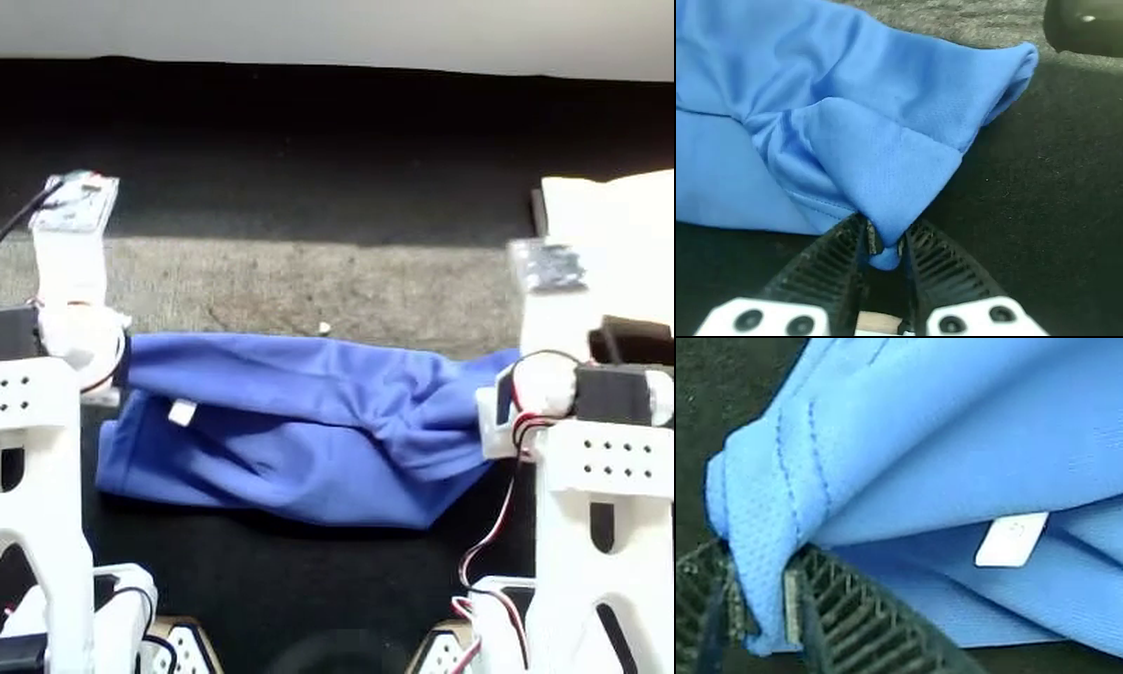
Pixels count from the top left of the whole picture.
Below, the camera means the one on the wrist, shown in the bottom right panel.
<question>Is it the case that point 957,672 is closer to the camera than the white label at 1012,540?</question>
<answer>Yep</answer>
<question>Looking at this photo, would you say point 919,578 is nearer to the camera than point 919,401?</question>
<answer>Nope</answer>
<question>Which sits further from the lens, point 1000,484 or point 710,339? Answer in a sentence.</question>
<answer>From the camera's viewpoint, the farther of point 710,339 and point 1000,484 is point 710,339.</answer>
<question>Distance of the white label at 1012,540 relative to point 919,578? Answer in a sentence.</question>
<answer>From point 919,578 to the white label at 1012,540 it is 2.9 centimeters.</answer>
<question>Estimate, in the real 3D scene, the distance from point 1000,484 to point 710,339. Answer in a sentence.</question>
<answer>Measured point to point, point 1000,484 and point 710,339 are 9.5 centimeters apart.</answer>
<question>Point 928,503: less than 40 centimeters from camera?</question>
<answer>Yep</answer>
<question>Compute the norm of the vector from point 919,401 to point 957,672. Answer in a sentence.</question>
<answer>Point 919,401 and point 957,672 sit about 6.1 centimeters from each other.</answer>
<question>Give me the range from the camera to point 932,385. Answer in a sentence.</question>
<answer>Measured from the camera, point 932,385 is 14.2 centimeters away.</answer>
